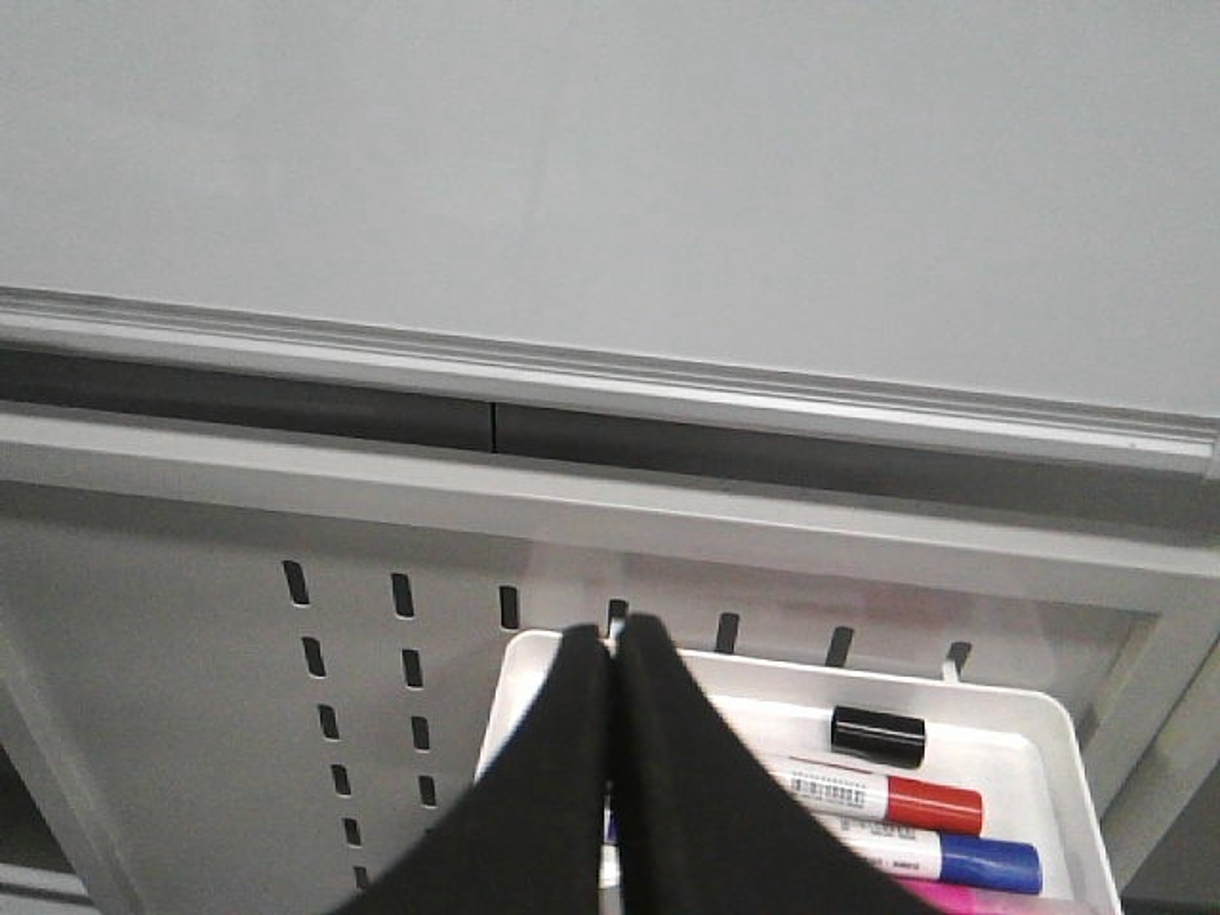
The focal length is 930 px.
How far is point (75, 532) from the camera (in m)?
0.348
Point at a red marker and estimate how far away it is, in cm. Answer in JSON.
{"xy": [889, 792], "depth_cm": 32.3}
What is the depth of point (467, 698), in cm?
38.8
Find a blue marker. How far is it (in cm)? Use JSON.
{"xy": [954, 856], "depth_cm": 30.7}
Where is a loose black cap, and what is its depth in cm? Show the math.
Location: (877, 732)
Opposite edges: (829, 729), (925, 745)
Span in the image = √((925 - 829)² + (745 - 729)²) = 97 px
Actual span ≈ 3.4 cm
Depth = focal length × actual span / span in the image = 930 × 3.4 / 97 = 32.6 cm
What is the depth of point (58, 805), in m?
0.441
